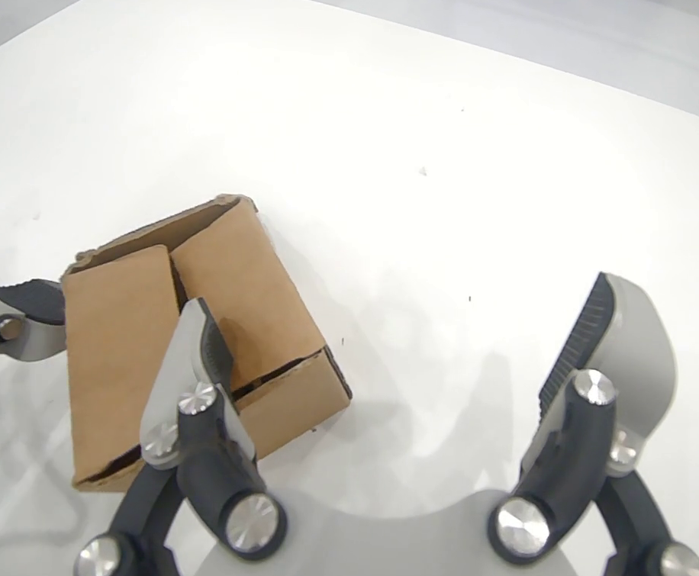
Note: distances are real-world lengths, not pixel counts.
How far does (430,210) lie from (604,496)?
193mm

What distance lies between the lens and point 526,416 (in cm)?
17.4

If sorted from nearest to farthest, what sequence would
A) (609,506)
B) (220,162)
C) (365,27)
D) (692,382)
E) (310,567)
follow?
(310,567) → (609,506) → (692,382) → (220,162) → (365,27)

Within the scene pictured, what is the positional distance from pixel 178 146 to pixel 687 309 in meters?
0.367

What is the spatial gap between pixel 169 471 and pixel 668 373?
0.110 meters

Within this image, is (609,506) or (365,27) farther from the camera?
(365,27)

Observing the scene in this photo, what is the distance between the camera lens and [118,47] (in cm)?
38.2

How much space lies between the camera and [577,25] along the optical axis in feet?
4.950

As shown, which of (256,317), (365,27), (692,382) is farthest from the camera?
(365,27)

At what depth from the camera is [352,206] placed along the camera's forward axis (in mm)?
249

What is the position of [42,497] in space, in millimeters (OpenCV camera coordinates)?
(-144, 98, 174)

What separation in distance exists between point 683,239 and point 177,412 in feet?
0.969

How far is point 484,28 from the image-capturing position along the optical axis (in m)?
1.531

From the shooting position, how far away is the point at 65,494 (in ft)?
0.570

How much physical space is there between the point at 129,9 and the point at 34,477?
19.83 inches

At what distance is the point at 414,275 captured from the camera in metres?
0.219

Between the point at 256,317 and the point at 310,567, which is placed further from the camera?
the point at 256,317

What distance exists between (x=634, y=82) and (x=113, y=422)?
186.8cm

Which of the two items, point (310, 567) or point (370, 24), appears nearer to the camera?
point (310, 567)

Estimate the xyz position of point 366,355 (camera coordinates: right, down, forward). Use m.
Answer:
(0.011, 0.036, 0.196)

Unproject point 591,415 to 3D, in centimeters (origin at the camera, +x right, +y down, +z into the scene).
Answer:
(4.9, 2.6, 7.1)

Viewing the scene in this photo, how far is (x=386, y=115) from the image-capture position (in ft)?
0.971

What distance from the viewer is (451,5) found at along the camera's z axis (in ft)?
5.392
